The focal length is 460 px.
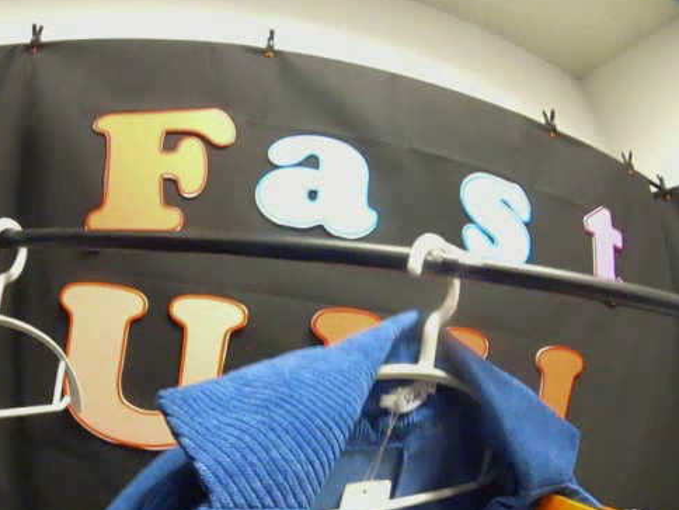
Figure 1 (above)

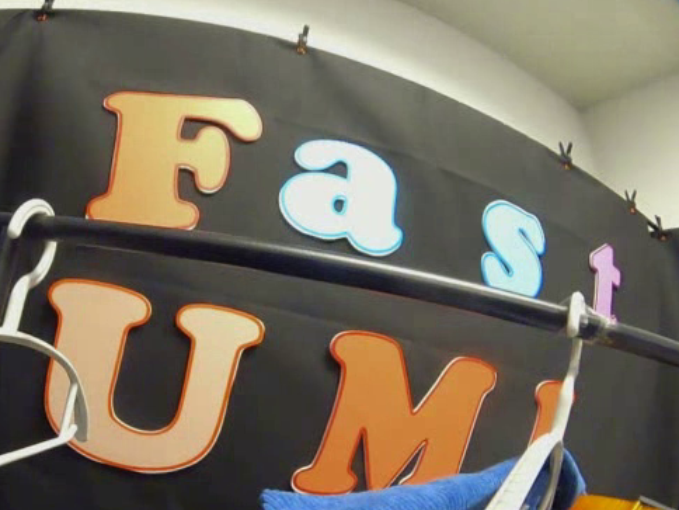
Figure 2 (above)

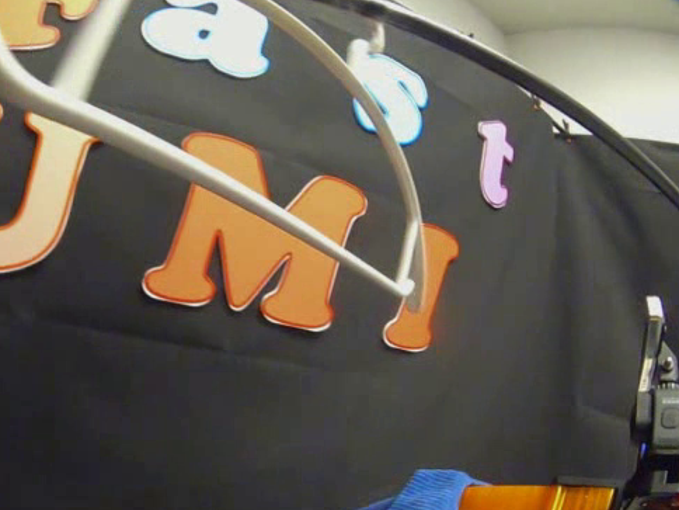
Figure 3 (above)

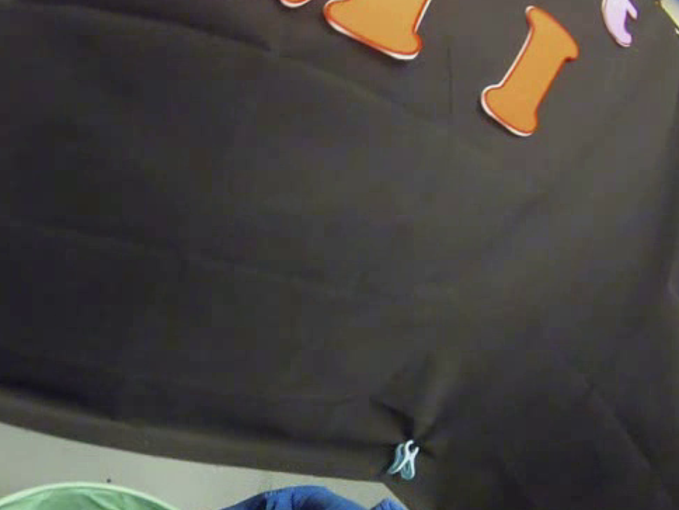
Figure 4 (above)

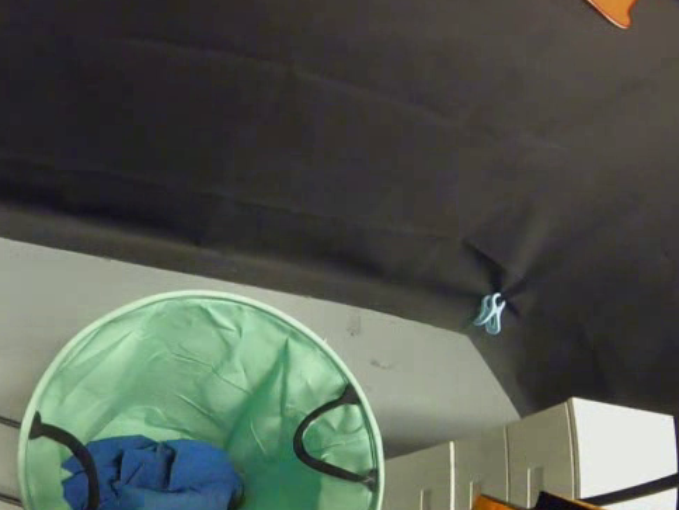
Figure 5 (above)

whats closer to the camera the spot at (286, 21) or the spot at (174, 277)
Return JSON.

{"estimate": "spot at (286, 21)"}

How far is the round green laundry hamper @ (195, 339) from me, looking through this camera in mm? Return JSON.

{"estimate_mm": 523}

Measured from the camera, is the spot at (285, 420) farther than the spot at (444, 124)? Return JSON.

{"estimate": false}

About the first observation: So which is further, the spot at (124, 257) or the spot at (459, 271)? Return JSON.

{"estimate": "spot at (124, 257)"}

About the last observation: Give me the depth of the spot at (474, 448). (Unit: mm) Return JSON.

{"estimate_mm": 596}

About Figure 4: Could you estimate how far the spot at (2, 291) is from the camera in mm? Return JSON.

{"estimate_mm": 571}

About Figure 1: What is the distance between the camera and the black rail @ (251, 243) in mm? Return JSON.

{"estimate_mm": 291}

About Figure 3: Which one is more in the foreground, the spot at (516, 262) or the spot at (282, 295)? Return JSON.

{"estimate": "spot at (282, 295)"}

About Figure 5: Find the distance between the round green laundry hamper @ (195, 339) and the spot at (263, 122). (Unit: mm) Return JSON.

{"estimate_mm": 405}

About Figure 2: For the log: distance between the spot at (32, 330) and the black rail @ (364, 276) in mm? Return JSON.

{"estimate_mm": 532}

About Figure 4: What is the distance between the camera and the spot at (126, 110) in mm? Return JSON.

{"estimate_mm": 506}

